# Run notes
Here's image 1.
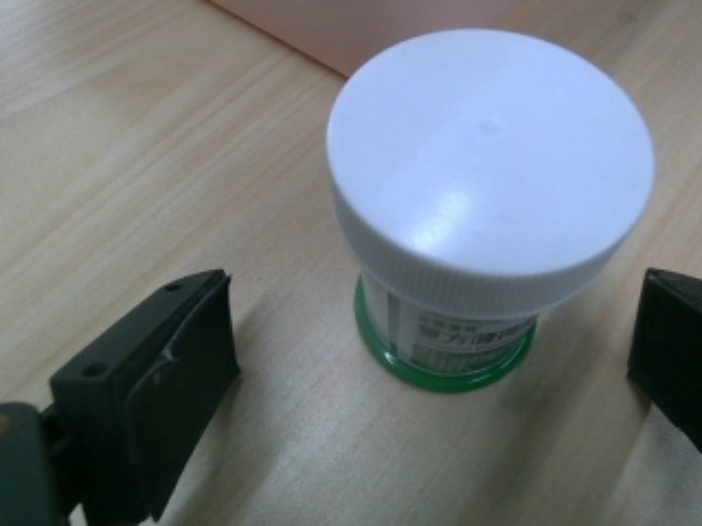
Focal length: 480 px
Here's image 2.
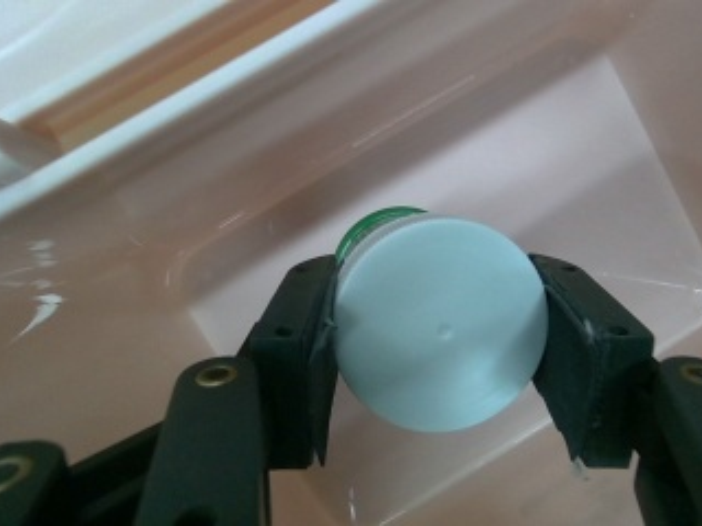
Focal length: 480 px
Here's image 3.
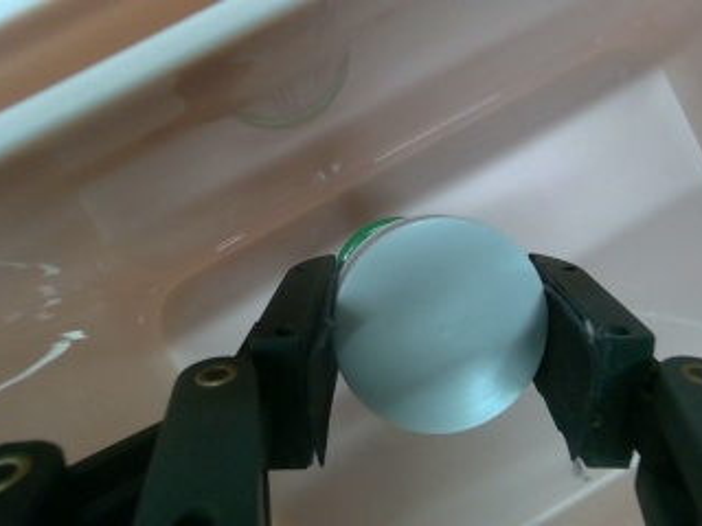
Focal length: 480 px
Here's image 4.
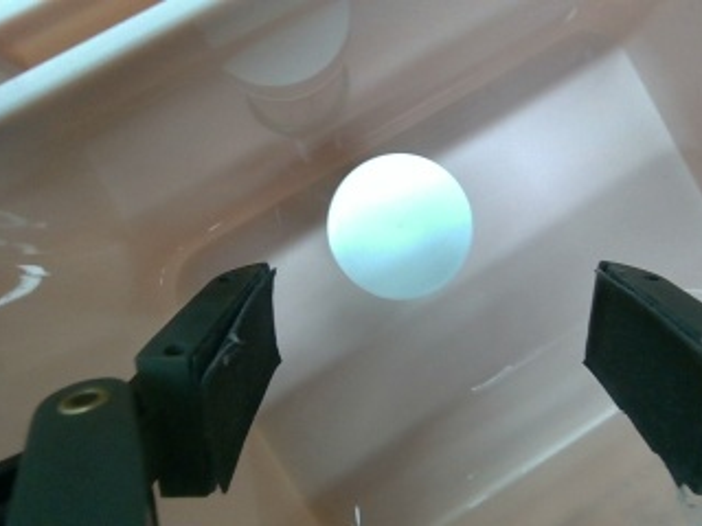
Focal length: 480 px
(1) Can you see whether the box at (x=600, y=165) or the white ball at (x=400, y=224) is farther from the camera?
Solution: box
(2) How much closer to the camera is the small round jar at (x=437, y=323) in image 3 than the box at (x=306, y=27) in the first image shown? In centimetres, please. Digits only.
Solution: 5.0
